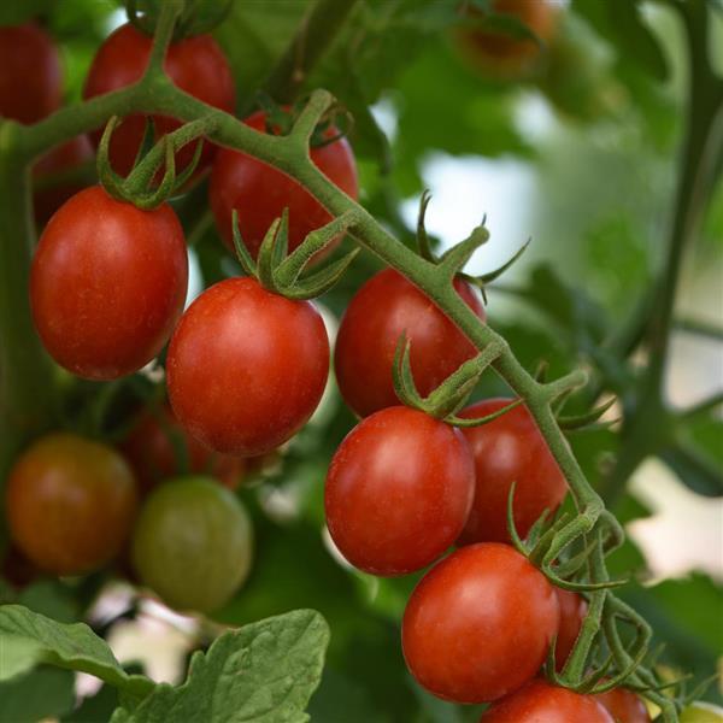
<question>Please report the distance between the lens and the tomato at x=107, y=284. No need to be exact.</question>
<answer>It's 376mm away.</answer>
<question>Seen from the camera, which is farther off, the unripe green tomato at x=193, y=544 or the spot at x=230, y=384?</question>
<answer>That's the unripe green tomato at x=193, y=544.</answer>
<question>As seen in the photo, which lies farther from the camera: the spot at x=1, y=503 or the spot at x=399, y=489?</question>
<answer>My answer is the spot at x=1, y=503.</answer>
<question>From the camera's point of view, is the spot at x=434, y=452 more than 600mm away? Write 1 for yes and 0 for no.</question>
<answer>0</answer>
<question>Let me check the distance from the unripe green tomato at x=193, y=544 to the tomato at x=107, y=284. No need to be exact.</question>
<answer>About 127mm, straight-line.</answer>
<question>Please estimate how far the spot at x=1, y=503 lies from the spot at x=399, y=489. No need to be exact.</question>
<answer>Close to 157mm.</answer>
